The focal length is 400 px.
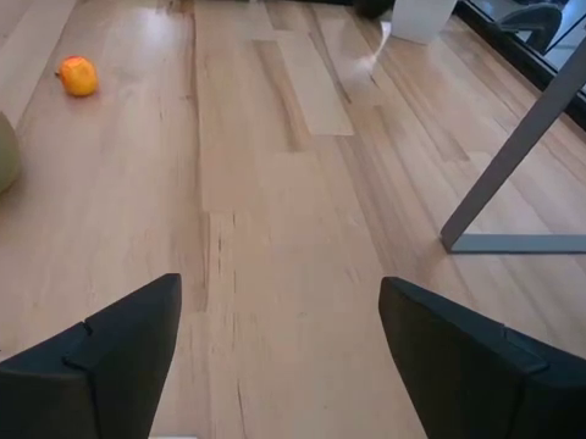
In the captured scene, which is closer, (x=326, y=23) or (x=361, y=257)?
(x=361, y=257)

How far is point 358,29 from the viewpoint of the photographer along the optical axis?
51.4 cm

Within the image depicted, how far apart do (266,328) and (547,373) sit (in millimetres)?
163

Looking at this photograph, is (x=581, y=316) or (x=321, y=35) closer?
(x=581, y=316)

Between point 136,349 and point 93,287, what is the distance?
0.161 metres

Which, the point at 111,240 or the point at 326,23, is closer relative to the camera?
the point at 111,240

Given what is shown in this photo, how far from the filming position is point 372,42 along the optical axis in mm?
497

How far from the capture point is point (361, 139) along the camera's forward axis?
0.349m

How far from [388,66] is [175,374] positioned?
39.7 centimetres

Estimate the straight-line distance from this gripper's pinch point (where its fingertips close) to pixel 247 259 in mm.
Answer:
136

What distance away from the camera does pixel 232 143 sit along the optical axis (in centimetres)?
31.6

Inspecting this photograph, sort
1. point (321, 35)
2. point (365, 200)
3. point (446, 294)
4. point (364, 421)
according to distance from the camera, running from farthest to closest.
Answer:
point (321, 35) → point (365, 200) → point (446, 294) → point (364, 421)

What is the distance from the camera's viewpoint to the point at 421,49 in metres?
0.505

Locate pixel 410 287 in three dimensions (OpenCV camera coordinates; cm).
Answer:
(2.9, 1.7, 10.1)

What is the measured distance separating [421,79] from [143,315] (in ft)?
1.446

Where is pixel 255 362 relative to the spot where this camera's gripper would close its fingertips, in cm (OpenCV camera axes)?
(-1.8, 5.3, 9.1)

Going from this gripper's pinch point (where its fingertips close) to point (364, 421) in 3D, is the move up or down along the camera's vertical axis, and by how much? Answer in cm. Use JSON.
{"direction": "down", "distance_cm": 7.6}

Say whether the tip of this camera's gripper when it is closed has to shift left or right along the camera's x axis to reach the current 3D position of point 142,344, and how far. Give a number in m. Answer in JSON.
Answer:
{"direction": "left", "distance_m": 0.028}

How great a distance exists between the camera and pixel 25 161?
261 millimetres

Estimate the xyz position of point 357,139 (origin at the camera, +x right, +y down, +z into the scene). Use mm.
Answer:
(53, -68, 348)

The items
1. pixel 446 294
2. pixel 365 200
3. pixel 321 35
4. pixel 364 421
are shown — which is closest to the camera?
pixel 364 421

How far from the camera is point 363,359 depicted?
213 mm

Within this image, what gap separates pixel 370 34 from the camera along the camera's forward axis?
510mm

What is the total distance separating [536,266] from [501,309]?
53mm

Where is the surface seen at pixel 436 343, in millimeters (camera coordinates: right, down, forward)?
(29, 25, 85)

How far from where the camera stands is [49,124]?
29.1 centimetres

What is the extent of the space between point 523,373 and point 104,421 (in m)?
0.065
